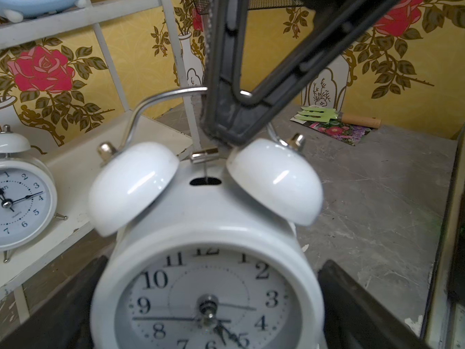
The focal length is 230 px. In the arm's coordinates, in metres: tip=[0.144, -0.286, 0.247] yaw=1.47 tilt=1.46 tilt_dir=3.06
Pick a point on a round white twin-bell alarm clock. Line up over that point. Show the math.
Round white twin-bell alarm clock: pixel (207, 284)
Going straight down, the gripper lands at: (209, 271)
Gap right in the picture ≈ 0.003 m
Gap up in the picture ≈ -0.016 m
Picture right, in the arm's axes = (cos(yaw), sin(yaw)) = (cos(1.47), sin(1.47)) = (0.101, 0.995)
Picture up, in the arm's axes = (-sin(yaw), cos(yaw)) = (-0.995, 0.101)
Move = gap right · picture right + gap up · picture up = 0.003 · (0.101, 0.995) + (-0.016) · (-0.995, 0.101) = (0.016, 0.001) m
New position = tip + move = (0.144, -0.286) + (0.016, 0.001) = (0.160, -0.285) m
Distance to move = √(0.016² + 0.001²) = 0.016 m
Lined up to begin with (within 0.02 m)? 0.016 < 0.02, so yes
